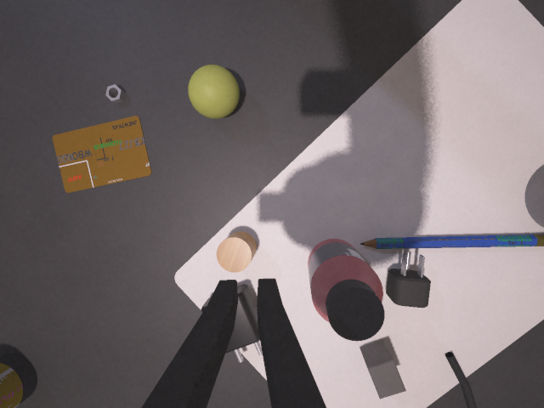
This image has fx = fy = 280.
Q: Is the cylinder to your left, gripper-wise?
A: Yep.
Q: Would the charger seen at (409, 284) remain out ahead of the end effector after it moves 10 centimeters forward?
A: Nope.
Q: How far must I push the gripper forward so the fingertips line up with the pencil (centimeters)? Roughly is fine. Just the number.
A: 10
